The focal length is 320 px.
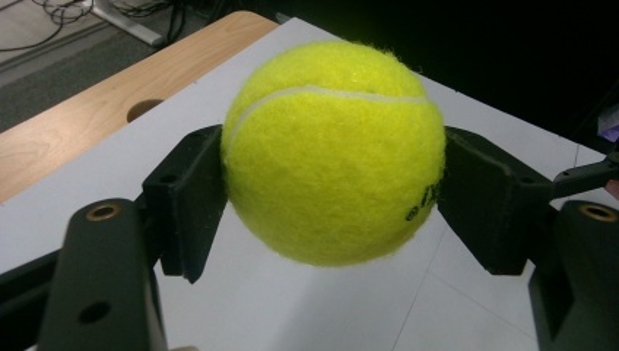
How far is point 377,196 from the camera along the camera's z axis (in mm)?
84

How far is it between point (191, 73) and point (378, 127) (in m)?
0.376

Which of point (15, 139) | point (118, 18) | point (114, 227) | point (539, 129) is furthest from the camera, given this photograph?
point (118, 18)

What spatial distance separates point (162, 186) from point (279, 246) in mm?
40

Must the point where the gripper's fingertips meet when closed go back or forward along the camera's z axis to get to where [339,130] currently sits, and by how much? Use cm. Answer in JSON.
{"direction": "back", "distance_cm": 2.8}

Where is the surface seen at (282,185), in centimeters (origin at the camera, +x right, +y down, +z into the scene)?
(-0.7, 0.3, 8.6)

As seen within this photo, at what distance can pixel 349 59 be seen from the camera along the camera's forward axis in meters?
0.087

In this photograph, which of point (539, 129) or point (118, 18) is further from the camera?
point (118, 18)

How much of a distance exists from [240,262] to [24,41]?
6.067 ft

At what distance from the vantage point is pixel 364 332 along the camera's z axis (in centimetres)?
21.8

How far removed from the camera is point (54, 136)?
316mm

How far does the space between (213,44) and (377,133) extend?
42.7cm

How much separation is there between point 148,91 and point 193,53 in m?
0.091

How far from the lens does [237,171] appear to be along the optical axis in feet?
0.306

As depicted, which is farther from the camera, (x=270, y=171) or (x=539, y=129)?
(x=539, y=129)

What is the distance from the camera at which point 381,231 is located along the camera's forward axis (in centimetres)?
8.9

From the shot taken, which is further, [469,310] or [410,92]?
[469,310]

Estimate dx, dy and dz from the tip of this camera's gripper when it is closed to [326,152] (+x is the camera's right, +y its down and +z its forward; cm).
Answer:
(0.0, -0.1, -2.7)

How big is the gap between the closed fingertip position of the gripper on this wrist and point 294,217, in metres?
0.026

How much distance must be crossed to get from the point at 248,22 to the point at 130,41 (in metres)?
1.349

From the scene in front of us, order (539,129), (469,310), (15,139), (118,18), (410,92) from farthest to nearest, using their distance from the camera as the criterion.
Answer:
1. (118,18)
2. (539,129)
3. (15,139)
4. (469,310)
5. (410,92)

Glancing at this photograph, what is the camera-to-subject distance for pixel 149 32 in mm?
1522

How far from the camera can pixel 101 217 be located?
0.071 meters

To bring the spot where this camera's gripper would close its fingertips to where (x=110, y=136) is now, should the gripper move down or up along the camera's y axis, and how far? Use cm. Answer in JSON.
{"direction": "up", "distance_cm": 3.2}

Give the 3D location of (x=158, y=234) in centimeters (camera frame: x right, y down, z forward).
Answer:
(-3.7, 1.5, 7.8)

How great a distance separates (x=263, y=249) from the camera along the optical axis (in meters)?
0.246

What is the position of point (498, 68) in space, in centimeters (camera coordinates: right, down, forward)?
(49.0, -27.8, 81.4)
